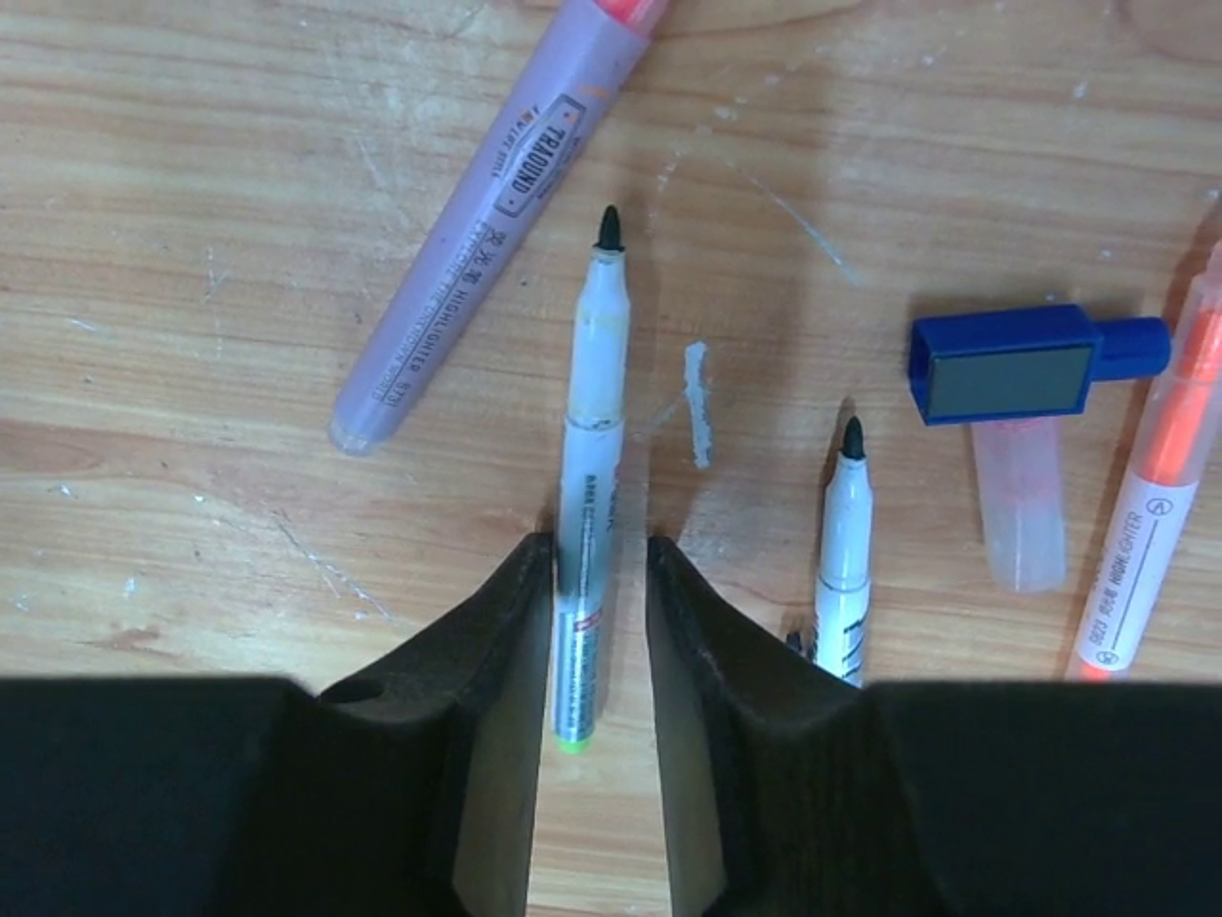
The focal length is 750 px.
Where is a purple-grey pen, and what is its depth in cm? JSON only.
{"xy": [596, 39], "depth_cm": 8.6}
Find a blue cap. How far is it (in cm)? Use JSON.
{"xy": [1007, 363], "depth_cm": 10.4}
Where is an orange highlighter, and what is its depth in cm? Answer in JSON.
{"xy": [1177, 430], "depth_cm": 11.3}
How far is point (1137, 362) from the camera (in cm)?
10.4
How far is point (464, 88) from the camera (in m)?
0.10
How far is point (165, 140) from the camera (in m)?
0.11
